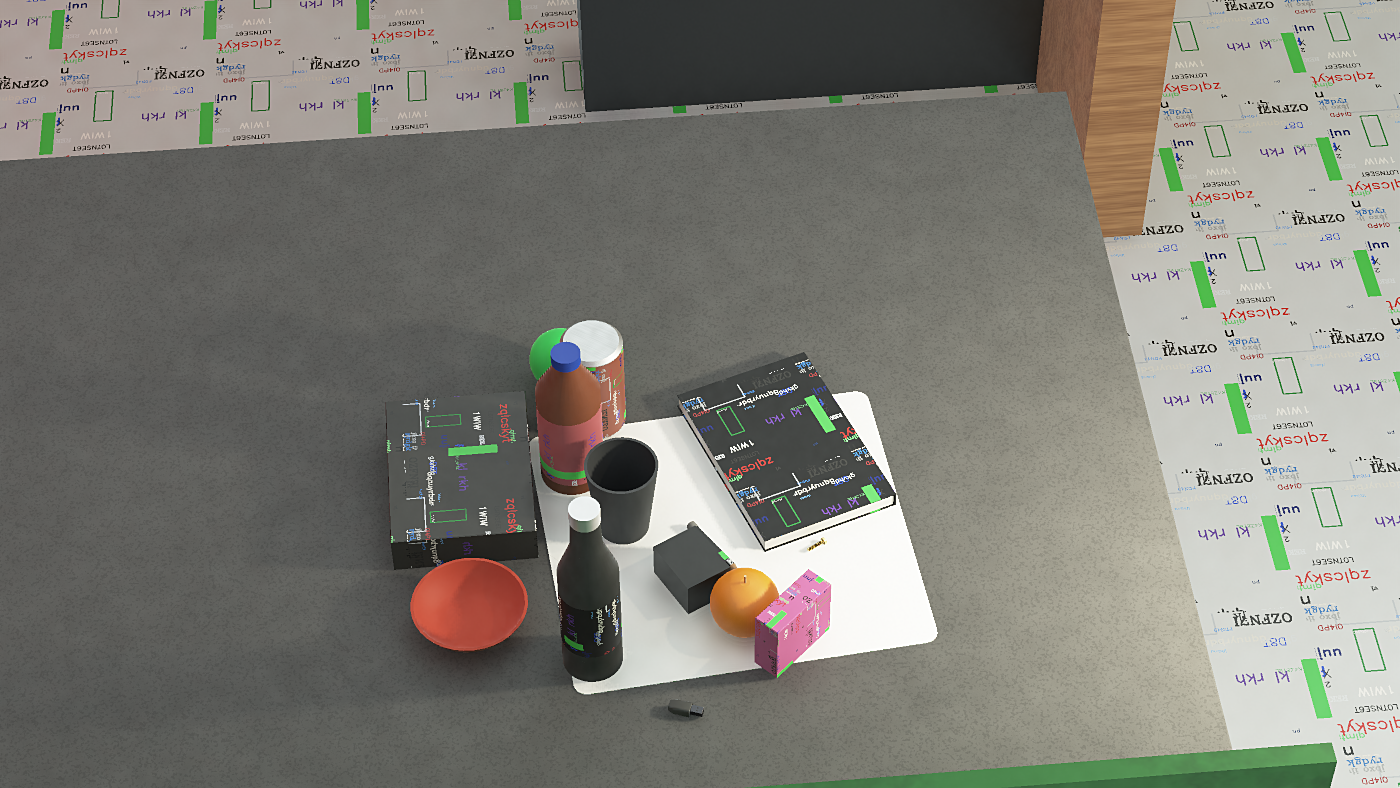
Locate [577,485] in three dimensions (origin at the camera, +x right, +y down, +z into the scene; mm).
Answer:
(-127, 95, 3037)

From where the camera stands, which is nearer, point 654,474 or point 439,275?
point 654,474

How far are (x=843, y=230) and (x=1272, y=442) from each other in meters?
1.194

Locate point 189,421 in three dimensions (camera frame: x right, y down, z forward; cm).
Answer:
(-54.3, 2.9, 312.1)

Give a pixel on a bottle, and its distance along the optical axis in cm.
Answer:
[567, 419], 295.9 cm

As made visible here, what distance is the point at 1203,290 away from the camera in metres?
4.466

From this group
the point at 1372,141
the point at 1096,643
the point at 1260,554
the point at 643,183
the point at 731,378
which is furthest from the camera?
the point at 1372,141

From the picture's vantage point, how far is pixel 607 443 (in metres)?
2.973

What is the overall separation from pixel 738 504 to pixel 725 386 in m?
0.152

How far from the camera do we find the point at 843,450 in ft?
10.046

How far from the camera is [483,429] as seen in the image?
3050 millimetres

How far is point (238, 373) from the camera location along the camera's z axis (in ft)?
10.391

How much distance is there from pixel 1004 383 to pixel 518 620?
1.994 feet

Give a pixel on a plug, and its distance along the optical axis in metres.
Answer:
(685, 708), 2.853 metres

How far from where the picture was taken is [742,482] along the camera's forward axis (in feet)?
9.954

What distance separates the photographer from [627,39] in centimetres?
463.2

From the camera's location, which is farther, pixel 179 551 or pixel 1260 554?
pixel 1260 554

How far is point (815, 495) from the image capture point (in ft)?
9.913

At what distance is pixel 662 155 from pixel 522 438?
495 millimetres
